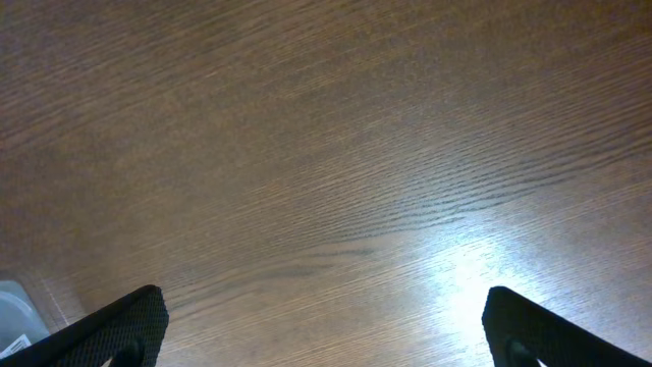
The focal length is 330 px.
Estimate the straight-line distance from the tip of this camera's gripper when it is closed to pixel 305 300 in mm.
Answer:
194

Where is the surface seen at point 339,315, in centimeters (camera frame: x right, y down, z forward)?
(1.4, 11.4, 28.1)

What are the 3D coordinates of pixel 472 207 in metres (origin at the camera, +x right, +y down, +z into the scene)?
(0.117, 0.020, 0.259)

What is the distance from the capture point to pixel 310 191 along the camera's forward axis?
254mm

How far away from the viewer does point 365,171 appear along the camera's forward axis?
25.1 cm

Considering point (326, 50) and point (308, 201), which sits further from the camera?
point (308, 201)

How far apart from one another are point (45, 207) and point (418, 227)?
0.292m

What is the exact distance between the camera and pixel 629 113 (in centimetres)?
24.3

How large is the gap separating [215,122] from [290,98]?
0.058 metres

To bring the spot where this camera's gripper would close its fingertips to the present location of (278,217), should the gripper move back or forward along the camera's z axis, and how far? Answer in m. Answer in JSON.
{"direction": "forward", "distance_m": 0.164}

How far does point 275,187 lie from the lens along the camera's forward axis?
9.96 inches

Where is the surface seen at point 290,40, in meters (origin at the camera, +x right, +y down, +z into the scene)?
(-0.022, -0.098, 0.227)

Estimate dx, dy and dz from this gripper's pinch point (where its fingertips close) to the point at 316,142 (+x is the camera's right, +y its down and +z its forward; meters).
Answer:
(-0.005, -0.064, 0.150)

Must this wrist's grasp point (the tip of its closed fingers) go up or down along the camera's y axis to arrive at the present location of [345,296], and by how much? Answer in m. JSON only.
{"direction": "down", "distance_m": 0.061}

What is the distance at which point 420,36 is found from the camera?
0.228 metres

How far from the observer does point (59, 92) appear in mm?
234

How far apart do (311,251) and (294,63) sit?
0.143 m

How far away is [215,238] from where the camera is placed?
10.34 inches

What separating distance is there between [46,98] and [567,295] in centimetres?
43.9

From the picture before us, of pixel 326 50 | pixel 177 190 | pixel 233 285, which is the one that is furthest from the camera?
pixel 233 285

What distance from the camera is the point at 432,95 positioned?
0.238 m

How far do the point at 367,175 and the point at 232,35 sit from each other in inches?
5.43

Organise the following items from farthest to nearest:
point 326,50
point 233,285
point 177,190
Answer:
point 233,285 → point 177,190 → point 326,50

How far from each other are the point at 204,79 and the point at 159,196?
0.096 meters

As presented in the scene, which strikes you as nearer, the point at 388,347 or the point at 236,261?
the point at 236,261

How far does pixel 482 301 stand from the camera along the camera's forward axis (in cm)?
28.0

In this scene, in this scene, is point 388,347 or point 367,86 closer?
point 367,86
